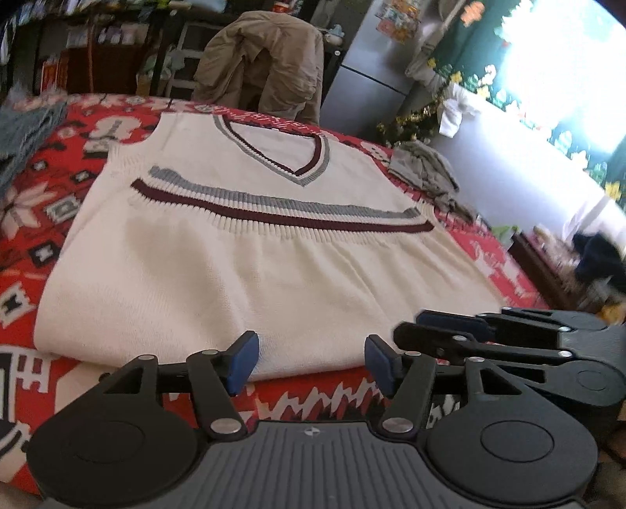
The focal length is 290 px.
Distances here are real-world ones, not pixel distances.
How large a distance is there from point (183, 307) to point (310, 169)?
0.906ft

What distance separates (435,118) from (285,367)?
1.66m

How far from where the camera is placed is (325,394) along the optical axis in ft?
0.55

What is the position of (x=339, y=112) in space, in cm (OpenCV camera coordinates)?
(16.1, -96.8, 156.7)

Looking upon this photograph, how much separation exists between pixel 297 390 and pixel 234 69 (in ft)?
3.91

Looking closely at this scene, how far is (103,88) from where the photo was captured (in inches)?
42.32

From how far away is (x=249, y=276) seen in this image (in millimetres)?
197

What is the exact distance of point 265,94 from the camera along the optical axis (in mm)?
992

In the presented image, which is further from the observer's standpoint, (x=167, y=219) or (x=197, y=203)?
(x=197, y=203)

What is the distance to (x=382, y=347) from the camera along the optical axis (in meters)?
0.12

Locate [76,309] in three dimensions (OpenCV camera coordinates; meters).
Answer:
(-0.129, 0.020, 0.119)

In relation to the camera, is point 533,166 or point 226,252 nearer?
point 226,252

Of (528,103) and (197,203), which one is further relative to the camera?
(528,103)

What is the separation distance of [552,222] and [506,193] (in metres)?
0.28

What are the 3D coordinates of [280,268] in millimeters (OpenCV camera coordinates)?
(-24, -3, 214)

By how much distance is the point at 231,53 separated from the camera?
85.5 cm

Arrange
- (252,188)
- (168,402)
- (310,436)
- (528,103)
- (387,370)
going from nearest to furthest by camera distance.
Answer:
(310,436) → (387,370) → (168,402) → (252,188) → (528,103)

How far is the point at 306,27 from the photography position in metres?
0.81

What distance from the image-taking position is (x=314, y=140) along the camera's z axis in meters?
0.48

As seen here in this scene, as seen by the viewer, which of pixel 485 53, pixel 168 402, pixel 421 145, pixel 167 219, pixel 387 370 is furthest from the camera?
pixel 485 53

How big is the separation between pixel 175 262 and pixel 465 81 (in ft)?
4.96

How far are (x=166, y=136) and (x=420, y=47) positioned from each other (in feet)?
5.43

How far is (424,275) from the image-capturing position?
11.26 inches
